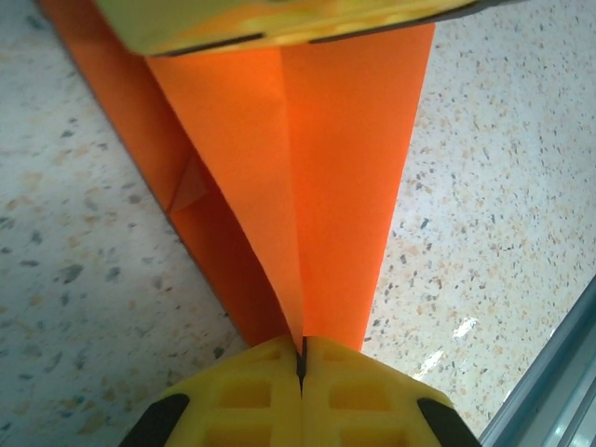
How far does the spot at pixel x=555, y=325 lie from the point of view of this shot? 7.7 inches.
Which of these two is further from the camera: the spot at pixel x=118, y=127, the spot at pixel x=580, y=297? The spot at pixel x=580, y=297.
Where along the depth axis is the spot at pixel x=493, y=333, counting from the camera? 6.4 inches.
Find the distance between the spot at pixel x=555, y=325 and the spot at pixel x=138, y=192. 8.7 inches.
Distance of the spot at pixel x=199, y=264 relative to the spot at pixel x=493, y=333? 5.5 inches.
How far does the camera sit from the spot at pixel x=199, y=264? 3.6 inches.
